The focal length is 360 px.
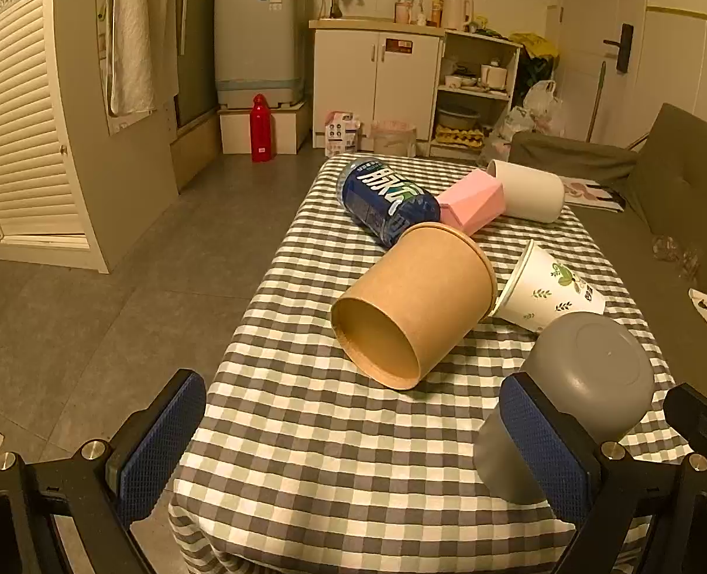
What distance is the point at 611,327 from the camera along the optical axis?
0.473ft

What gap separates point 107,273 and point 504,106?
2.30 metres

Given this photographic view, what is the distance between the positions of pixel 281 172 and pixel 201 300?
0.99 m

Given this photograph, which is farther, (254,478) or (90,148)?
(90,148)

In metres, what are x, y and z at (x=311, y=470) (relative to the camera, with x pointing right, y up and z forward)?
(-0.024, -0.106, 0.188)

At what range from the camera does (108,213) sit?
3.413 feet

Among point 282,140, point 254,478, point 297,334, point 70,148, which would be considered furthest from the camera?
point 282,140

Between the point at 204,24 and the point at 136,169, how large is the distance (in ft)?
3.34

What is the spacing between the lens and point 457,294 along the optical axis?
217mm

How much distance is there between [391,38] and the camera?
1.63 m

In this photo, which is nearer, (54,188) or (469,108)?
(54,188)

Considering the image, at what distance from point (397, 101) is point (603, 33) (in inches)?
50.62

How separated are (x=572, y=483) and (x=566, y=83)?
237.1 cm

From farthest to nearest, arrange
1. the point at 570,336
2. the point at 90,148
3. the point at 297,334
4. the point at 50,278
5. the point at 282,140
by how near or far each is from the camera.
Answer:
the point at 282,140 > the point at 50,278 > the point at 90,148 > the point at 297,334 > the point at 570,336

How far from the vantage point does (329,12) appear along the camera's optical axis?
181.7 centimetres

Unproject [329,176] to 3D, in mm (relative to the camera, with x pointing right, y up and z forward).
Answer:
(-35, 158, 502)

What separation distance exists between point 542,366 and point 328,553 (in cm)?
14.1

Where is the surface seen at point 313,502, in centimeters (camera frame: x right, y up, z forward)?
(-2.2, -11.9, 17.2)

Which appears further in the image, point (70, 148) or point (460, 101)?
point (460, 101)

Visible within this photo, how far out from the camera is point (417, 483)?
0.600 feet

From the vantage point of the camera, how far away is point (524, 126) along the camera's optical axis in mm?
1823

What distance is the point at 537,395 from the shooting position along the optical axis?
0.09 metres

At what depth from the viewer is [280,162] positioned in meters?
1.90
